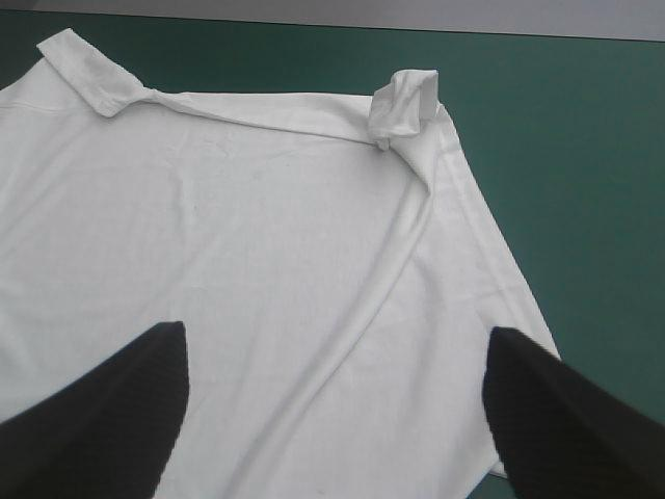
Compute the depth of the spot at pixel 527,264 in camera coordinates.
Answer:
around 477 millimeters
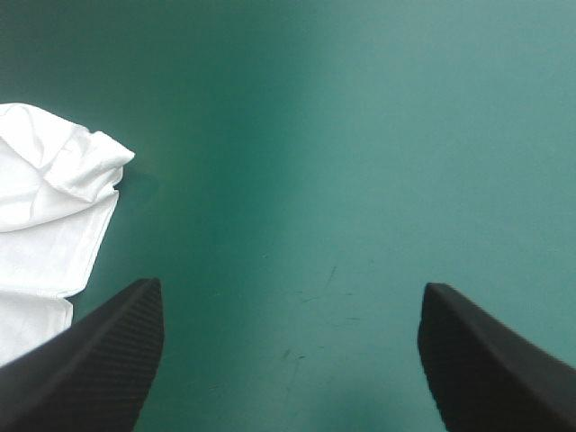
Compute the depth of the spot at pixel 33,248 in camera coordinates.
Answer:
around 465 millimeters
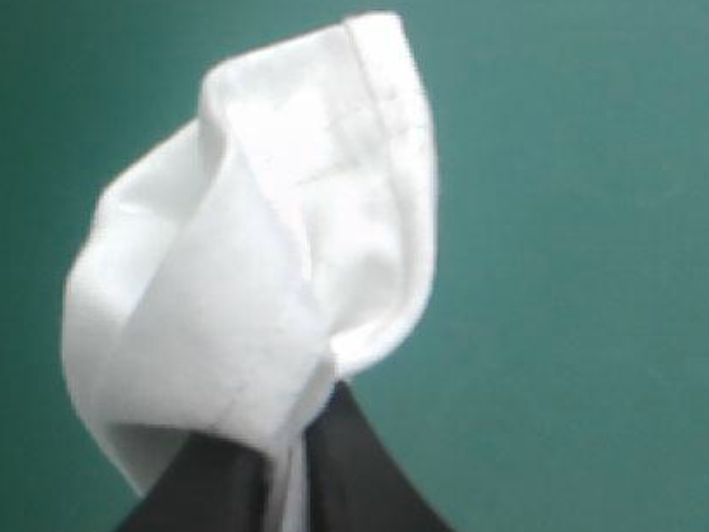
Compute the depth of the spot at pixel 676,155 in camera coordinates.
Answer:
around 415 millimeters
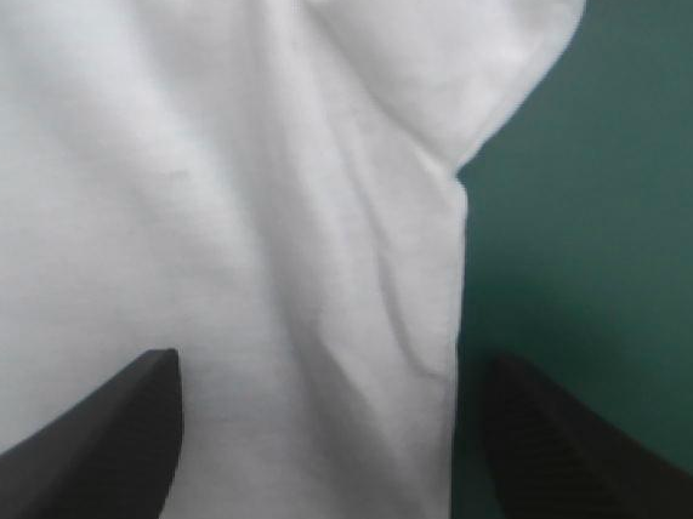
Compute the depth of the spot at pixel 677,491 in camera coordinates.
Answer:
around 76 millimeters
